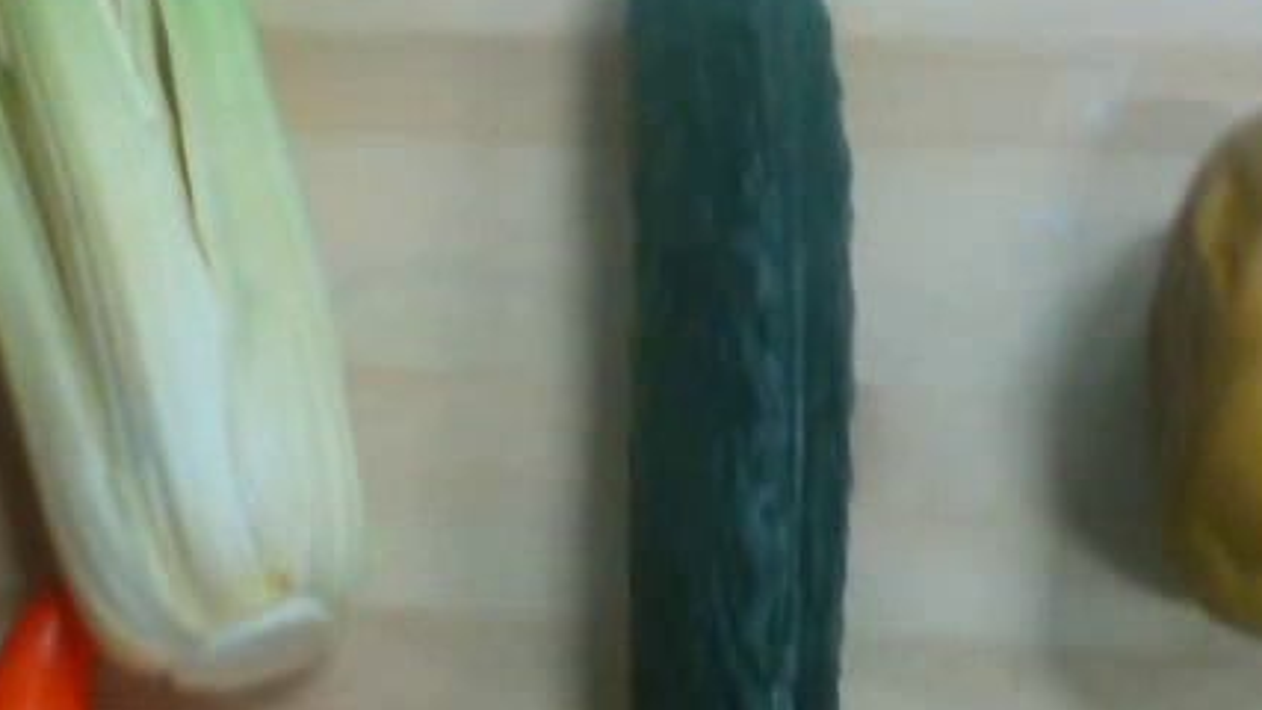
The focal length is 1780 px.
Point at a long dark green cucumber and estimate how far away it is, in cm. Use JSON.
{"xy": [743, 164], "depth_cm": 30.4}
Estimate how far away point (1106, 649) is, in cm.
31.8
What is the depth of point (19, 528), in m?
0.346
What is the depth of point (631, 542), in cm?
30.4
